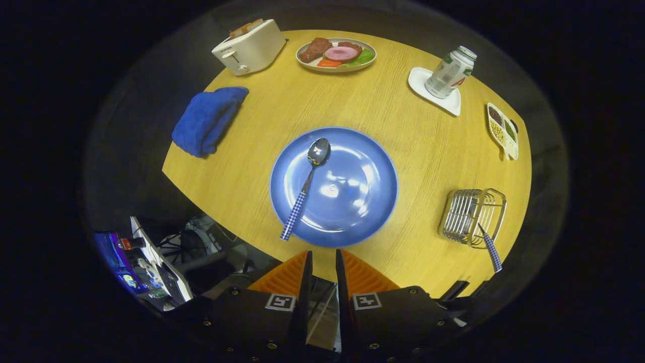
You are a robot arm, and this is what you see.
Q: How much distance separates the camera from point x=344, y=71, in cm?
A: 27.7 cm
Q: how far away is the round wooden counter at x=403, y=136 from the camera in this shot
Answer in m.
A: 0.266 m
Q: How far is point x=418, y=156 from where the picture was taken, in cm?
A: 26.0 cm
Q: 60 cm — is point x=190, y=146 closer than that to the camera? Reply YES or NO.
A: YES
